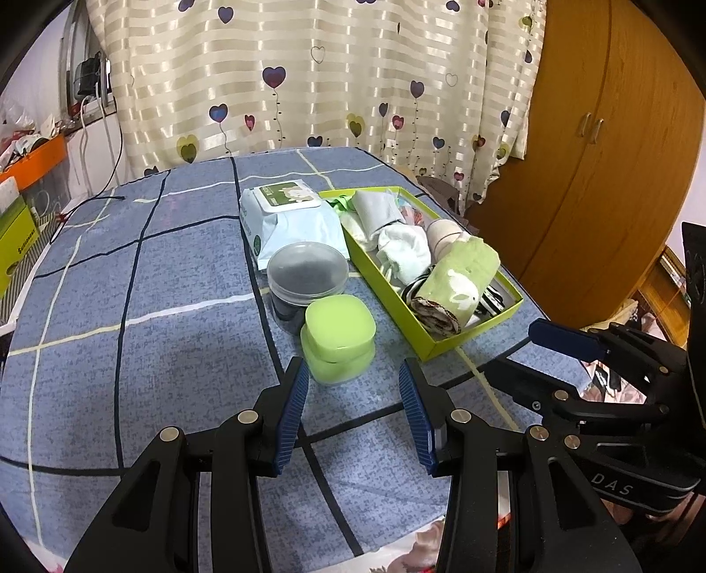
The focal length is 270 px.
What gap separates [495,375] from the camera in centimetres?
12.6

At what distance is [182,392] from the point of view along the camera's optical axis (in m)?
0.187

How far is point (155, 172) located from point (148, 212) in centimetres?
23.2

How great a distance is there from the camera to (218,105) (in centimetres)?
45.8

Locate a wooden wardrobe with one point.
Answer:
[609,146]

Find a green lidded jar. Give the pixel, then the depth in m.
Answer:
(338,335), 0.183 m

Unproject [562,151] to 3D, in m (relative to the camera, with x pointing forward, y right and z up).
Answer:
(0.637, 0.747, 0.510)

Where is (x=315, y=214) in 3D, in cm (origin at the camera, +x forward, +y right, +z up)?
(27.4, -3.8, 8.5)

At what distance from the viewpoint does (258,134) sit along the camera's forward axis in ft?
1.997

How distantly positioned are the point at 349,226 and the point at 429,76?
74.4 centimetres

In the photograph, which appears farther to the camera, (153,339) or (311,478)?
(153,339)

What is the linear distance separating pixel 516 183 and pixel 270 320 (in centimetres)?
106.2

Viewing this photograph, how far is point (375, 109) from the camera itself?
25.08 inches

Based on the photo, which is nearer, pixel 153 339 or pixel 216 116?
pixel 153 339

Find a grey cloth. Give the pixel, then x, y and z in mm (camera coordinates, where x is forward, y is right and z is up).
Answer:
(380, 212), at (309, 34, 99)

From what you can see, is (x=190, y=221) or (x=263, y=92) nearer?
(x=190, y=221)

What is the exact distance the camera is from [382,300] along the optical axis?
0.279 metres

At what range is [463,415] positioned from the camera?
76mm

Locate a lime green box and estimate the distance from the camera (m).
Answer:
(441,348), 0.236 m

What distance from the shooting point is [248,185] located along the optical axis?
0.448 meters

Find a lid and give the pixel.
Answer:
(307, 276)

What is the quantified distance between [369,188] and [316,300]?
0.275 meters

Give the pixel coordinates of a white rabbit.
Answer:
(459, 282)
